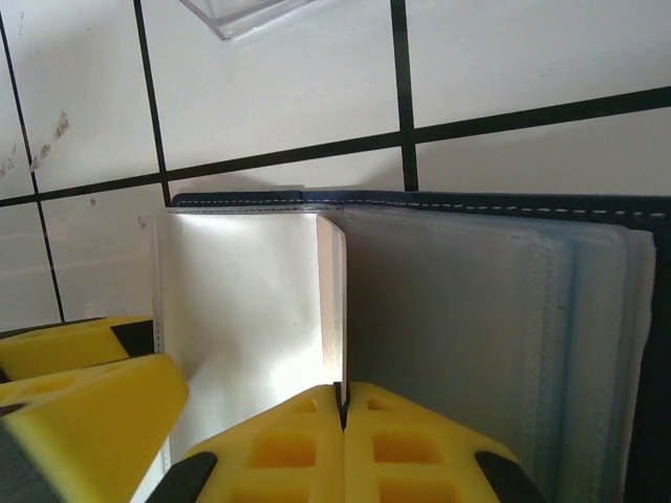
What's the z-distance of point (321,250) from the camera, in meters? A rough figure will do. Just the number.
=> 0.12
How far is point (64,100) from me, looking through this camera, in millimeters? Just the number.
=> 184
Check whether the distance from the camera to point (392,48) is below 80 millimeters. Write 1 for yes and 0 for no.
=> 0
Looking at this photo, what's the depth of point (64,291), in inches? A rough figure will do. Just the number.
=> 8
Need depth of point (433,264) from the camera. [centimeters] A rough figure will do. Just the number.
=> 10
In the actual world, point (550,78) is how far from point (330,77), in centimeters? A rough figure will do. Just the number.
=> 6
